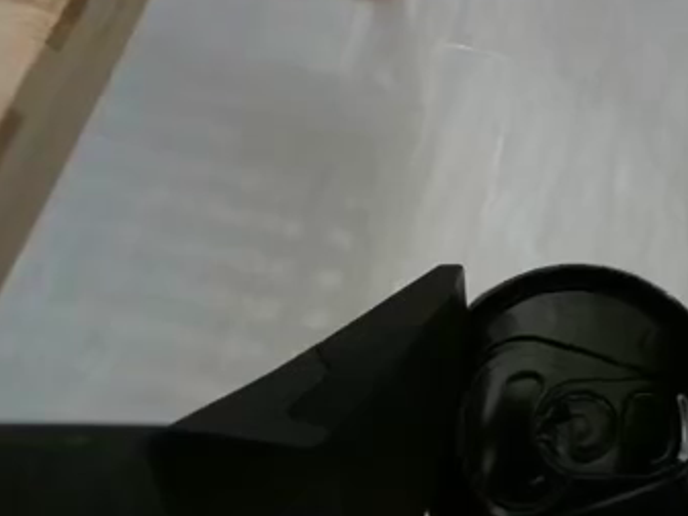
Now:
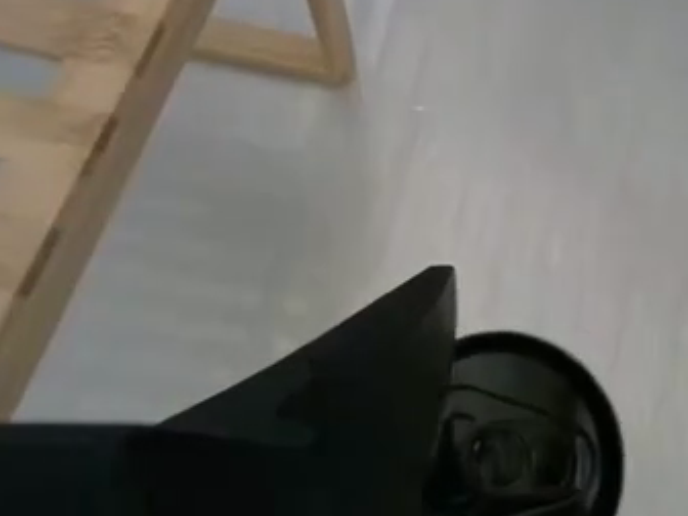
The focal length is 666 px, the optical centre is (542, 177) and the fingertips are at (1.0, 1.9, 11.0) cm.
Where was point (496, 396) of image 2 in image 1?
[567, 347]
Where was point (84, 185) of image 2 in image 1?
[52, 59]
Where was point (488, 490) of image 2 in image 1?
[567, 469]
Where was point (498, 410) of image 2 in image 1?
[573, 365]
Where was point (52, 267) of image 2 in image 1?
[13, 162]
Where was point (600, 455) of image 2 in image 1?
out of view
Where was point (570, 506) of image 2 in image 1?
[673, 484]
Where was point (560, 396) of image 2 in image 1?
[655, 346]
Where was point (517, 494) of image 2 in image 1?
[601, 475]
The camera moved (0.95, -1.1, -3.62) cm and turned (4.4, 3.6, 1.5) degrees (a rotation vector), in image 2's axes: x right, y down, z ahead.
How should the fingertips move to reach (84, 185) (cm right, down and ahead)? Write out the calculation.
Same point in image 1: (52, 59)
Lens distortion: small
With the camera's turn undone = (52, 59) rotated by (-4.4, -3.6, -1.5) degrees = (-13, 120)
Disparity in x = -13 - 84 = -97 px
Pixels from centre = -13 - 542 = -555 px
Depth = (focal length × move right - pixels from centre × move ahead) / disparity = (666 × 0.95 - (-555) × (-3.62)) / (-97) = (632.7 - 2009.1) / (-97) = -1376.4 / (-97) = 14.2 cm
Right of the camera = (x - centre x) × depth / focal length = (84 - 542) × 14.2 / 666 = -9.8 cm
Down from the camera = (y - centre y) × depth / focal length = (185 - 177) × 14.2 / 666 = 0.2 cm
Offset = (right, down, depth) - fingertips = (-9.8, 0.2, 14.2) - (1.0, 1.9, 11.0) = (-10.8, -1.7, 3.2) cm
If I closed now, would that point be between the fingertips? no
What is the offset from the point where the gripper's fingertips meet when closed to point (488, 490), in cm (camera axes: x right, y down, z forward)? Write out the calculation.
Same point in image 1: (567, 469)
Lens distortion: small
With the camera's turn undone = (567, 469) rotated by (-4.4, -3.6, -1.5) degrees = (534, 532)
Disparity in x = 534 - 488 = 46 px
Pixels from centre = 534 - 542 = -8 px
Depth = (focal length × move right - pixels from centre × move ahead) / disparity = (666 × 0.95 - (-8) × (-3.62)) / 46 = (632.7 - 28.96) / 46 = 603.74 / 46 = 13.1 cm
Right of the camera = (x - centre x) × depth / focal length = (488 - 542) × 13.1 / 666 = -1.1 cm
Down from the camera = (y - centre y) × depth / focal length = (490 - 177) × 13.1 / 666 = 6.2 cm
Offset = (right, down, depth) - fingertips = (-1.1, 6.2, 13.1) - (1.0, 1.9, 11.0) = (-2.1, 4.3, 2.1) cm
If I closed now, would that point be between the fingertips? no
